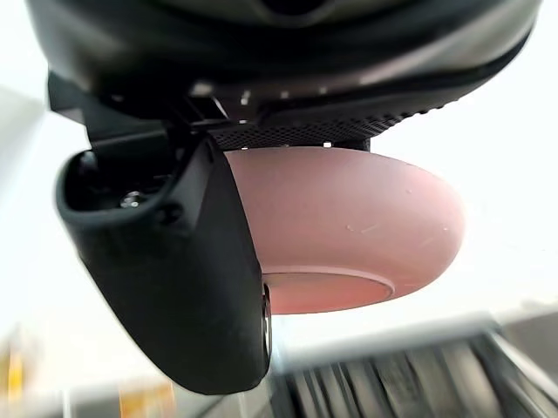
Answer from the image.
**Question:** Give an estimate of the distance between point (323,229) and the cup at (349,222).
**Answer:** The distance is about 0.9 cm.

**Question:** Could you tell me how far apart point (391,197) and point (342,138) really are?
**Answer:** roughly 2.7 cm

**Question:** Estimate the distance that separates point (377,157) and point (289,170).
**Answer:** I'd say 2.9 cm.

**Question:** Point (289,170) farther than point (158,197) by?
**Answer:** Point (289,170) sits 3.8 cm further back.

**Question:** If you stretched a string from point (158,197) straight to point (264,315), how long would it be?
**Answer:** About 5.4 cm, straight-line.

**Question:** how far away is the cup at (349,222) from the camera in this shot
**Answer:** Its depth is about 8.5 cm.

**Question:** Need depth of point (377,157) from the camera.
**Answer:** The depth is 8.5 cm.

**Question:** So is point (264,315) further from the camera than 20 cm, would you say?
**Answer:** no

